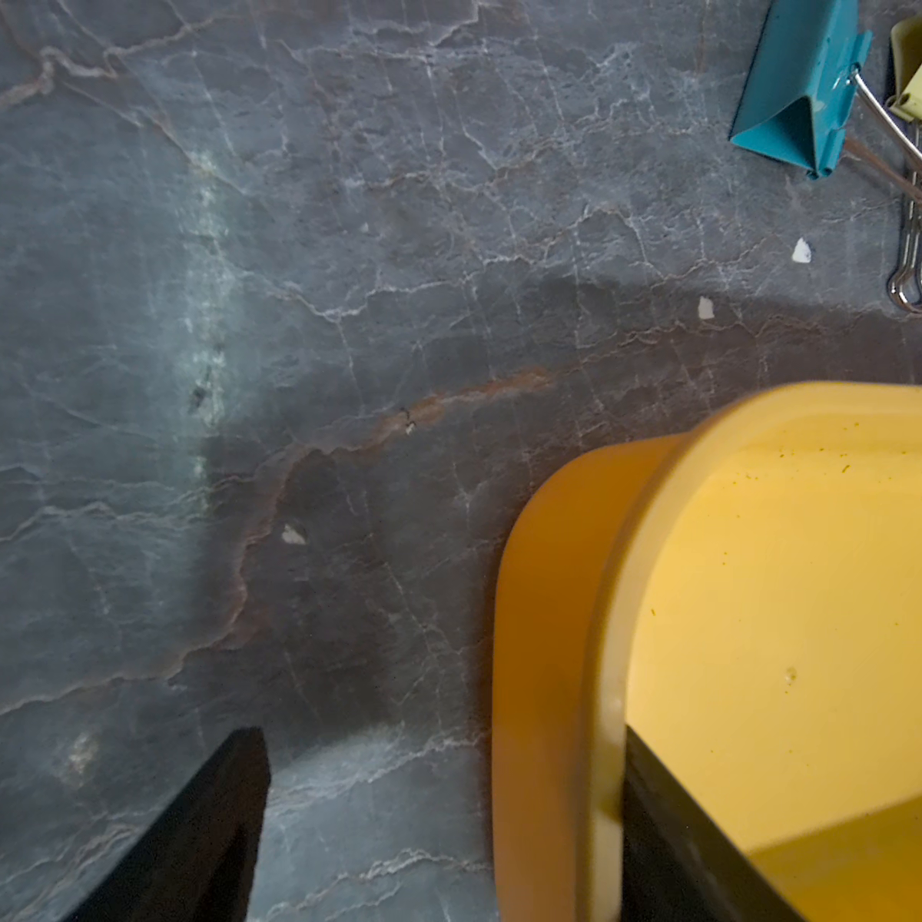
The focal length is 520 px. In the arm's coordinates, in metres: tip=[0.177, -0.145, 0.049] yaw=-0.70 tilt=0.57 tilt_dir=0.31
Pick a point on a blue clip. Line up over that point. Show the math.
Blue clip: pixel (816, 46)
Going straight down, the gripper lands at: (378, 665)
Gap right in the image: about 0.130 m
Gap up in the image: about 0.166 m
Image right, in the arm's axes = (cos(yaw), sin(yaw)) = (cos(-0.70), sin(-0.70)) = (0.765, -0.644)
Image up, in the arm's axes = (-sin(yaw), cos(yaw)) = (0.644, 0.765)
Move = gap right * image right + gap up * image up = 0.130 * (0.765, -0.644) + 0.166 * (0.644, 0.765) = (0.206, 0.043) m
Target = tip + move = (0.177, -0.145) + (0.206, 0.043) = (0.383, -0.102) m
Distance to move = sqrt(0.206^2 + 0.043^2) = 0.210 m
Already lined up (within 0.02 m)? 0.210 >= 0.02, so no
